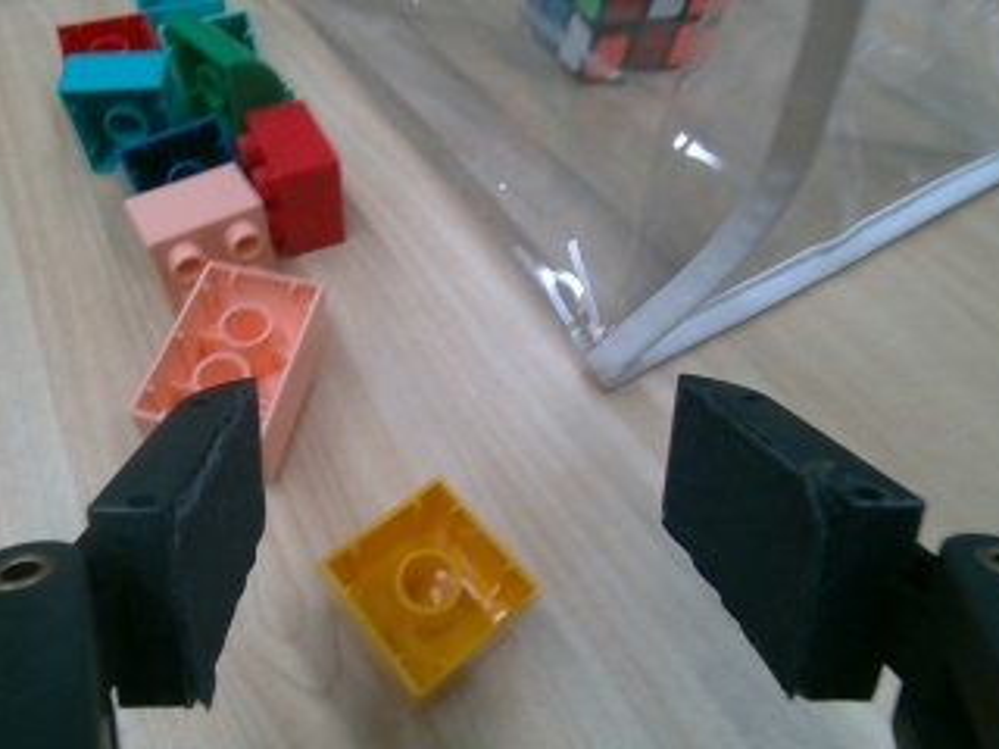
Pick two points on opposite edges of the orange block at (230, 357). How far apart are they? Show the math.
Actual size ≈ 3.6 cm
Edges: (168, 335), (309, 386)
Apparent size = √((309 − 168)² + (386 − 335)²) = 150 px
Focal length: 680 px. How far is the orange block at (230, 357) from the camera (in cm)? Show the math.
Depth = focal length × actual size ÷ apparent size = 680 × 3.6 ÷ 150 = 16.3 cm
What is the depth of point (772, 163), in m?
0.141
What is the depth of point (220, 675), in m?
0.143
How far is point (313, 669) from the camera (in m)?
0.145
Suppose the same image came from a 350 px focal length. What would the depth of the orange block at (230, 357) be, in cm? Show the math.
Depth = focal length × actual size ÷ apparent size = 350 × 3.6 ÷ 150 = 8.4 cm
